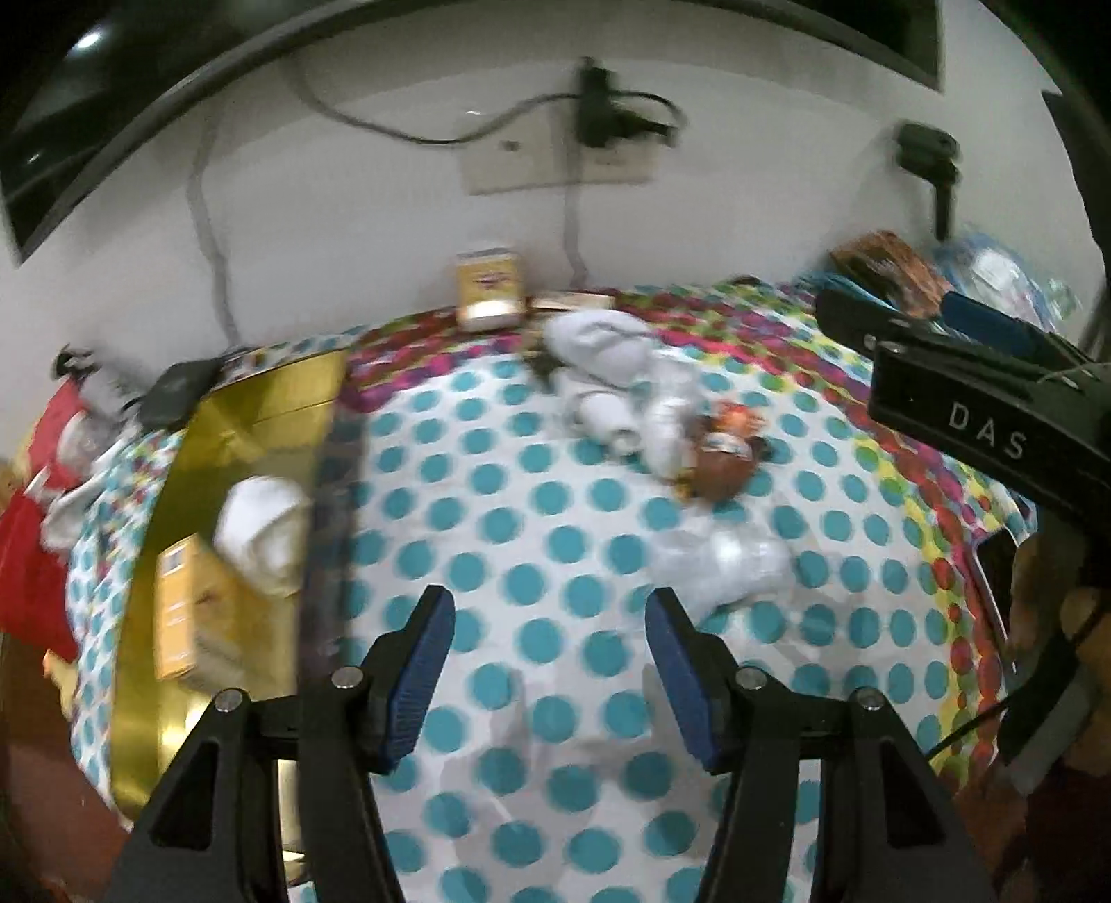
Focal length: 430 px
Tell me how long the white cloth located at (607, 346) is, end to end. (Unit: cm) close to 6.5 cm
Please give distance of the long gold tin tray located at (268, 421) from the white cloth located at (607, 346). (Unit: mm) 291 mm or so.
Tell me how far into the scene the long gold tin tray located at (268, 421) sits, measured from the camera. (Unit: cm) 31.2 cm or so.
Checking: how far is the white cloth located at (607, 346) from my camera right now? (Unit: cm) Depth: 23.5 cm.
